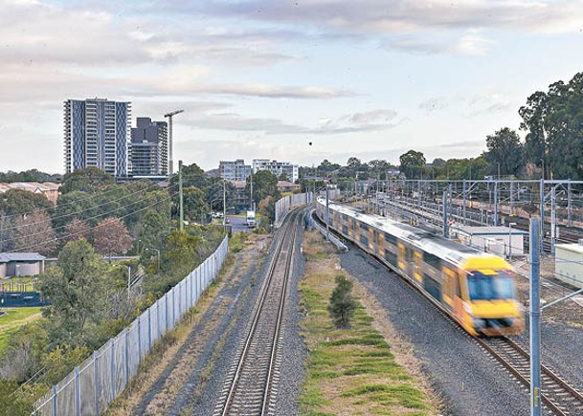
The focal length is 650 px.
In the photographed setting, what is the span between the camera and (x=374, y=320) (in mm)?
24594

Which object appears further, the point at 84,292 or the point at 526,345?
the point at 84,292

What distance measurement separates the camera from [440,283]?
23.3 metres

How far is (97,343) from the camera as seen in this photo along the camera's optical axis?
20.0 metres

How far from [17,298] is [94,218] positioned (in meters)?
25.5

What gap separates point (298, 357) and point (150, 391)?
468 cm

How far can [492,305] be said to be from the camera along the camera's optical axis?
1992 cm

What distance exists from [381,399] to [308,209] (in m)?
61.1

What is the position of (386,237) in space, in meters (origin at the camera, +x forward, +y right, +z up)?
(35.34, 5.17, -1.62)

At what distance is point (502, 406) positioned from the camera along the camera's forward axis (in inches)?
575

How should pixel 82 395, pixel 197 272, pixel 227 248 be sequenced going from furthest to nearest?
pixel 227 248 > pixel 197 272 > pixel 82 395

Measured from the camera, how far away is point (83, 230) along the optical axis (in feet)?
251

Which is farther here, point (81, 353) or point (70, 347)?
point (70, 347)

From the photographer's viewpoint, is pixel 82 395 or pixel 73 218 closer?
pixel 82 395

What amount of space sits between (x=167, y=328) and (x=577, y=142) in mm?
45367

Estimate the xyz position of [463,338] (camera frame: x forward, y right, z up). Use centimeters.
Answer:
(2067, 550, -416)

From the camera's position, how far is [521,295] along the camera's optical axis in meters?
27.9

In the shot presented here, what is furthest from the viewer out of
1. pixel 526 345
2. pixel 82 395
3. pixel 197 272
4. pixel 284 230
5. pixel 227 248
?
pixel 284 230

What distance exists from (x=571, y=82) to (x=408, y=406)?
5929 centimetres

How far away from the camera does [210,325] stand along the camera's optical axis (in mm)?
25125

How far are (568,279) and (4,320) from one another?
3707 centimetres

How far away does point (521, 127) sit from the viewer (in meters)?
75.2

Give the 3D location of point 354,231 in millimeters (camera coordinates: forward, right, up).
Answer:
(48531, 4736, -1794)
